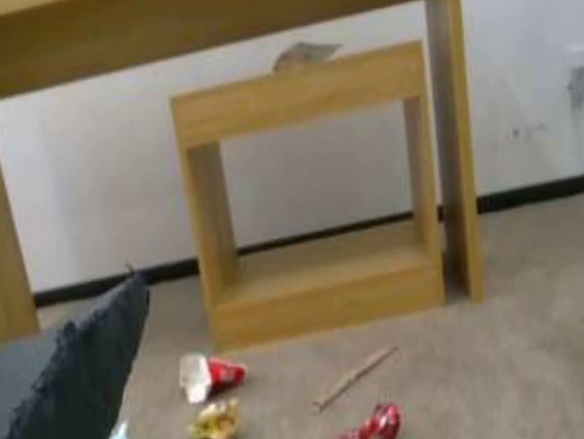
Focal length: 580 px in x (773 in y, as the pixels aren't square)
Give me the depth of the surface at <391, 81>. (in metres) Format: JSON
=> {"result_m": 1.30}
Between the surface at <411, 286> and the surface at <328, 121>, which is nearer the lens? Format: JSON
=> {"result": "surface at <411, 286>"}
Can you tell how far the surface at <84, 248> is from the camera? (in metres) Format: JSON
=> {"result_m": 2.09}
How far is the surface at <391, 81> to the surface at <84, 248>? (in metres) Format: JSON
=> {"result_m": 1.28}
